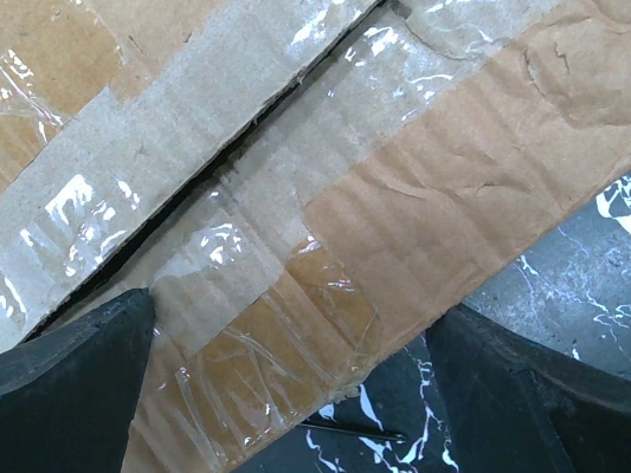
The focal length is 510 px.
<question>What distance separates pixel (530,290) from the camera? Report lengths in m. Just the number.</question>
<answer>0.311</answer>
<question>Estimate the true distance between pixel (130,36) and pixel (530,290). Report lengths in m. Just the number.</question>
<answer>0.274</answer>
<question>Pixel (233,378) is how far from the camera? Report lengths in m. Just the number.</question>
<answer>0.124</answer>
<question>Roughly how far is pixel (233,378) from pixel (155,30) in the actual scene? Report lengths in m. Just the number.</question>
<answer>0.082</answer>
